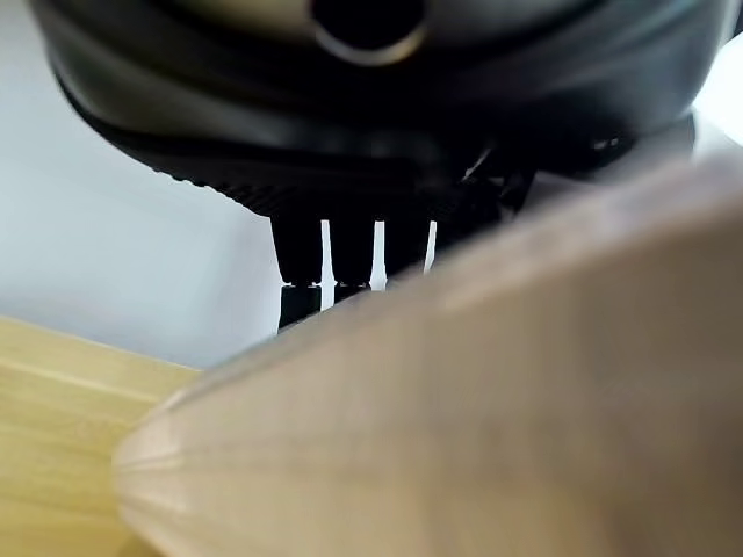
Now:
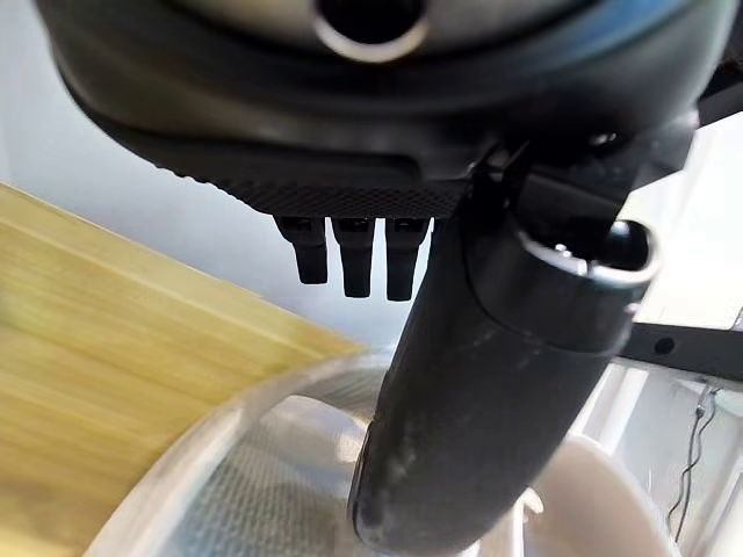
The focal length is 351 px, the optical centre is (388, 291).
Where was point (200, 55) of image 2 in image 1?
on the gripper
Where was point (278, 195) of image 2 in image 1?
on the gripper
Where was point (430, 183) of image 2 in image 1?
on the gripper
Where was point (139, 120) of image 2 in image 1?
on the gripper
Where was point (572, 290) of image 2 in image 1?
moved
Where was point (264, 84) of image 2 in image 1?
on the gripper
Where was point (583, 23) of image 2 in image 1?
on the gripper
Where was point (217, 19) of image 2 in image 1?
on the gripper
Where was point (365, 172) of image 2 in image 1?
on the gripper
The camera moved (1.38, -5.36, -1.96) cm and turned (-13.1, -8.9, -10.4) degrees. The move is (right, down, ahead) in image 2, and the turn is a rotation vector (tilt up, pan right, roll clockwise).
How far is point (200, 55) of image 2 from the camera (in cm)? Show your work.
Same point in image 1: it moves with the camera, so can't triangulate
Depth ~ 4.4 cm
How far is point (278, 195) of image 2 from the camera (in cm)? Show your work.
Same point in image 1: it moves with the camera, so can't triangulate
Depth ~ 7.3 cm
